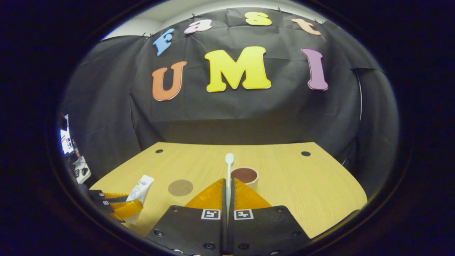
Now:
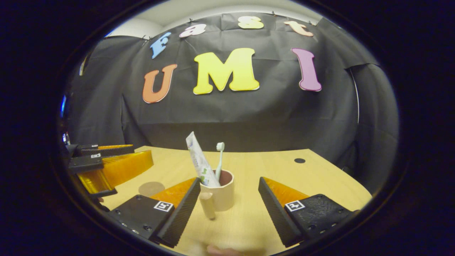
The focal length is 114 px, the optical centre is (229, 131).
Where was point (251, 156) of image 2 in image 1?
[263, 149]
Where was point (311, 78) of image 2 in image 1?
[319, 78]
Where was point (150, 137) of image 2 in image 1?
[164, 133]
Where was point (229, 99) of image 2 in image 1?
[242, 97]
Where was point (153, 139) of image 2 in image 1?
[167, 135]
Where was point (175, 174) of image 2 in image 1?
[199, 169]
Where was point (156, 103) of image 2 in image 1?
[168, 100]
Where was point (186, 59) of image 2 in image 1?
[196, 57]
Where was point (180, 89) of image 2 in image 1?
[192, 87]
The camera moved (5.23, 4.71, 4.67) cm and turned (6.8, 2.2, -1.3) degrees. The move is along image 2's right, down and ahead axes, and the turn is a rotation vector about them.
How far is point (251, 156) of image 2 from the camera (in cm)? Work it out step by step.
In image 1: (263, 149)
Lens distortion: small
With the camera's turn undone = (263, 149) rotated by (-6.8, -2.2, 1.3) degrees = (259, 164)
Shift in x = 259 - 251 = 8 px, too small to triangulate
Estimated depth ≈ 51.4 cm
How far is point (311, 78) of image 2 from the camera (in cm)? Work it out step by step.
In image 1: (319, 78)
Lens distortion: too large to triangulate
Estimated depth ≈ 41.0 cm
